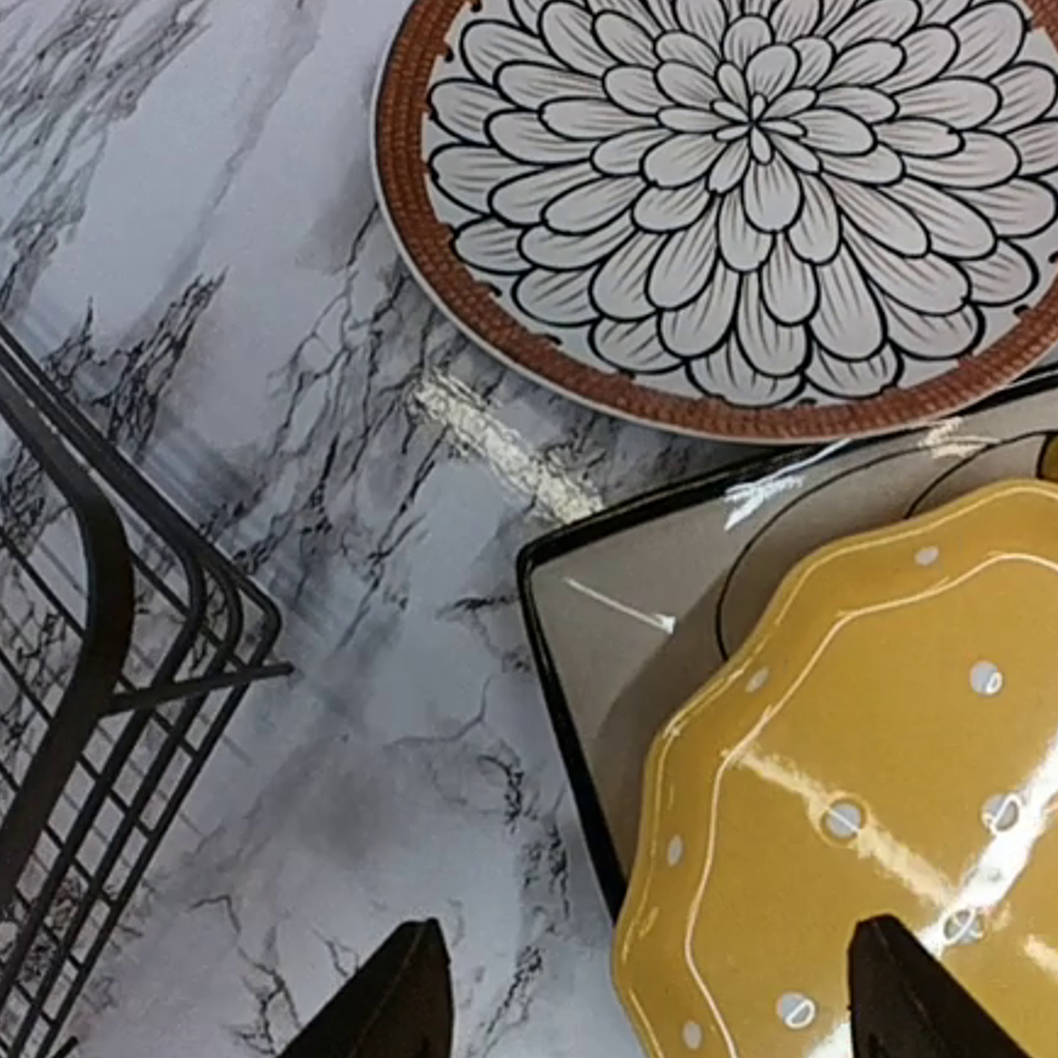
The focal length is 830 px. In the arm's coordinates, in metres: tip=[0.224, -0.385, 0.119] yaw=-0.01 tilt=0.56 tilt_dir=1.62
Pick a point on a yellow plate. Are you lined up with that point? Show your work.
Yellow plate: pixel (1020, 722)
Spot straight below the gripper: (665, 837)
Gap right in the image ≈ 0.084 m
Gap up in the image ≈ 0.018 m
Image right, in the arm's axes = (cos(yaw), sin(yaw)) = (cos(-0.01), sin(-0.01)) = (1.000, -0.010)
Image up, in the arm's axes = (-sin(yaw), cos(yaw)) = (0.010, 1.000)
Move = gap right × image right + gap up × image up = 0.084 × (1.000, -0.010) + 0.018 × (0.010, 1.000) = (0.084, 0.017) m
Goal = tip + move = (0.224, -0.385) + (0.084, 0.017) = (0.308, -0.368) m
Distance to move = √(0.084² + 0.017²) = 0.086 m
Lined up (within 0.02 m)? 0.086 ≥ 0.02, so no
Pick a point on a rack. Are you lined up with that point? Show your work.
Rack: pixel (54, 644)
Spot straight below the gripper: (665, 837)
Gap right in the image ≈ -0.200 m
Gap up in the image ≈ 0.039 m
Image right, in the arm's axes = (cos(yaw), sin(yaw)) = (cos(-0.01), sin(-0.01)) = (1.000, -0.010)
Image up, in the arm's axes = (-sin(yaw), cos(yaw)) = (0.010, 1.000)
Move = gap right × image right + gap up × image up = -0.200 × (1.000, -0.010) + 0.039 × (0.010, 1.000) = (-0.200, 0.041) m
Goal = tip + move = (0.224, -0.385) + (-0.200, 0.041) = (0.024, -0.344) m
Distance to move = √((-0.200)² + 0.041²) = 0.204 m
Lined up (within 0.02 m)? 0.204 ≥ 0.02, so no
